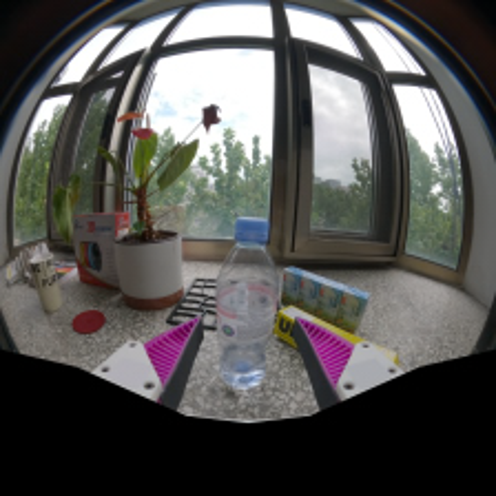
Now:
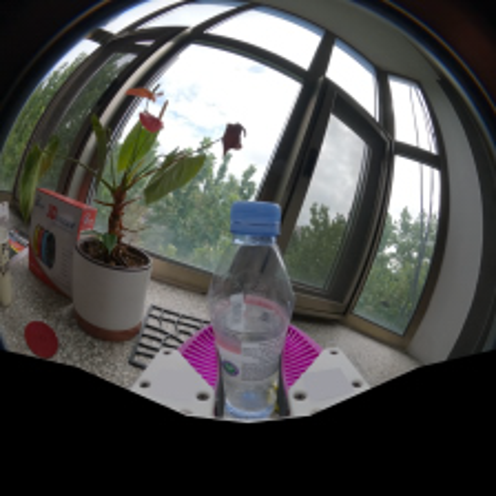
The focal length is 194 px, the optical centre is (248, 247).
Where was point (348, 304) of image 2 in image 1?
[396, 246]
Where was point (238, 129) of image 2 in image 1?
[213, 109]
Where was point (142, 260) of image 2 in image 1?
[174, 237]
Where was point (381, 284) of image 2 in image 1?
[425, 217]
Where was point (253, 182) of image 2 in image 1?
[264, 149]
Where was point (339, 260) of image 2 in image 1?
[376, 199]
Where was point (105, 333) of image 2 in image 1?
[148, 302]
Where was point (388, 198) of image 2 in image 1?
[402, 127]
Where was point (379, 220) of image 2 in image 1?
[401, 150]
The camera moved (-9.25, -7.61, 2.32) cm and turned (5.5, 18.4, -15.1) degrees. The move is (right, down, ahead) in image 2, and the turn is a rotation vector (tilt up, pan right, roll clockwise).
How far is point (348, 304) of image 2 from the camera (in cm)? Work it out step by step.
Same point in image 1: (396, 246)
Lens distortion: too large to triangulate
Depth by eye ≈ 84.8 cm
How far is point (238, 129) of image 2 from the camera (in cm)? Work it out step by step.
Same point in image 1: (213, 109)
Lens distortion: too large to triangulate
Depth by eye ≈ 31.5 cm
